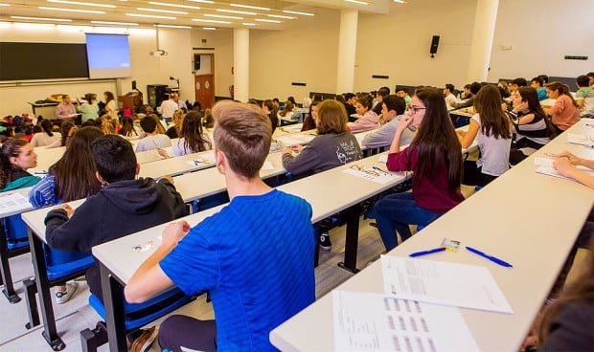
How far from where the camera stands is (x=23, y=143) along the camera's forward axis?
290 cm

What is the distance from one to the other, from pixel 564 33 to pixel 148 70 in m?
13.2

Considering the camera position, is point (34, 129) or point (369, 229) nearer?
point (369, 229)

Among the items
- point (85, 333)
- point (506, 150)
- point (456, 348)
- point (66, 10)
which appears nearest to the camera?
point (456, 348)

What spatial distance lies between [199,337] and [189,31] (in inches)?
629

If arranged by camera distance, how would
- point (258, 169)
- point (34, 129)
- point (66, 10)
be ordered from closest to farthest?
point (258, 169) < point (34, 129) < point (66, 10)

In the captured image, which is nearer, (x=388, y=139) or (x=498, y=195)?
(x=498, y=195)

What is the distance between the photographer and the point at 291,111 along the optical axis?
8969 millimetres

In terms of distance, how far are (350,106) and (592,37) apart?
22.6 feet

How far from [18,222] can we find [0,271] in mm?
362

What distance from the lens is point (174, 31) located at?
49.8 ft

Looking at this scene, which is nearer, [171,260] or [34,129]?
[171,260]

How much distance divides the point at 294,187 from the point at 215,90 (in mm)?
16850

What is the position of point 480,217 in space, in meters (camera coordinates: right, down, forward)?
(0.90, 0.20, 1.94)

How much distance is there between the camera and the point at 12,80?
37.1 ft

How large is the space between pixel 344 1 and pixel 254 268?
989 centimetres

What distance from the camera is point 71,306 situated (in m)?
2.66

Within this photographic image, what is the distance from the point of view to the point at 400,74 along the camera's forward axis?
1276 centimetres

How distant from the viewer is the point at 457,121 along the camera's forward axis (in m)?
6.81

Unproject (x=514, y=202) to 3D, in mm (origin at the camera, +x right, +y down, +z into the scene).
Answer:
(1184, 143, 2150)

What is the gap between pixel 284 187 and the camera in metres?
2.55

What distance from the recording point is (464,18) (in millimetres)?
11312

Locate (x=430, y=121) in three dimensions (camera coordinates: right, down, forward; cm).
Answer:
(85, -35, 252)
